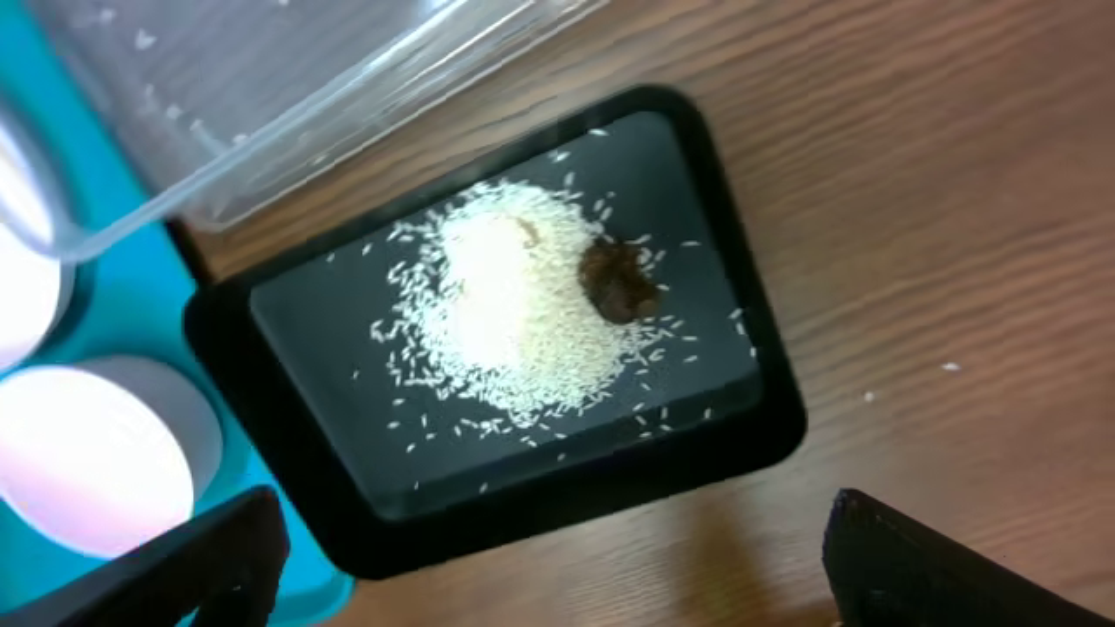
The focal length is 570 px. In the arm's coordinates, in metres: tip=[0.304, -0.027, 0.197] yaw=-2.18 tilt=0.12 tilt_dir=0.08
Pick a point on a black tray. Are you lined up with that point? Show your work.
Black tray: pixel (276, 323)
Going straight down, the gripper lands at: (585, 250)
Error right in the picture: about -0.173 m
Error up in the picture: about -0.047 m
Picture right, in the arm's axes = (cos(yaw), sin(yaw)) = (cos(-2.18), sin(-2.18)) = (-0.572, -0.820)
Picture up, in the arm's axes = (-sin(yaw), cos(yaw)) = (0.820, -0.572)
Move = error right * picture right + error up * picture up = -0.173 * (-0.572, -0.820) + (-0.047) * (0.820, -0.572) = (0.060, 0.169) m
New position = tip + move = (0.304, -0.027) + (0.060, 0.169) = (0.364, 0.142) m
Length of the move = sqrt(0.060^2 + 0.169^2) = 0.179 m
Lined up (within 0.02 m)? 0.179 >= 0.02, so no
